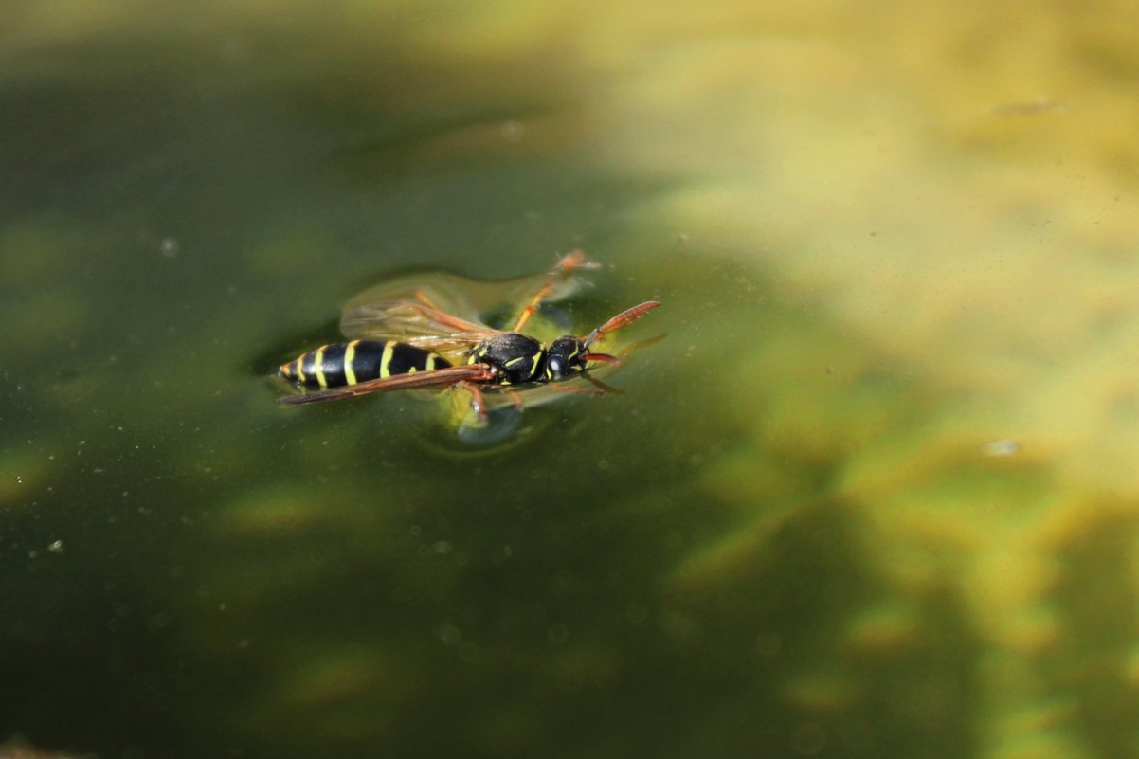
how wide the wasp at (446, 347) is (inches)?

0.3 inches.

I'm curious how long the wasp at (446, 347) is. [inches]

0.7 inches.

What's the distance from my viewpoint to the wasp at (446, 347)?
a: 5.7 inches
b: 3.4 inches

b

